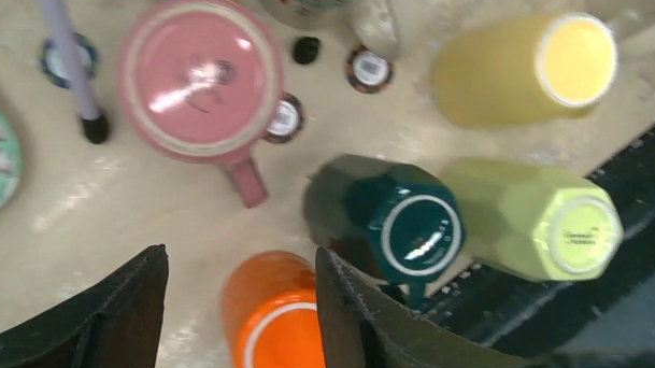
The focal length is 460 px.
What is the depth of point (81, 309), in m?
0.092
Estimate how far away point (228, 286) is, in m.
0.353
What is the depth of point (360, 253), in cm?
27.1
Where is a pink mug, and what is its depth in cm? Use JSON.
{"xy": [200, 78], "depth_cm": 22.5}
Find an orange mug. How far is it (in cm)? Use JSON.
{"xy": [275, 342], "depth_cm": 28.3}
